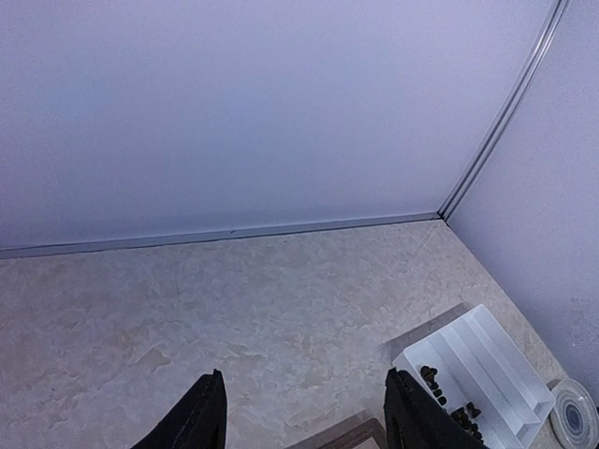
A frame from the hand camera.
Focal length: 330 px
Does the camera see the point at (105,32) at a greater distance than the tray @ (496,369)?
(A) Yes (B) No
(B)
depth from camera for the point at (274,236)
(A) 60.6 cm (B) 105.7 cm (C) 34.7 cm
(A)
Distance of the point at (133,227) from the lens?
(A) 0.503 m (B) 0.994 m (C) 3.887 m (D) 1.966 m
(A)
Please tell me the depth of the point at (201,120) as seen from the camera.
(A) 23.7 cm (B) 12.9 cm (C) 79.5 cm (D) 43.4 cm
(D)
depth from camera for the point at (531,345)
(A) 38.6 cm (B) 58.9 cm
(B)
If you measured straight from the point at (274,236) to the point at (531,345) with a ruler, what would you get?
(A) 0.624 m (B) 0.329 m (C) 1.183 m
(A)
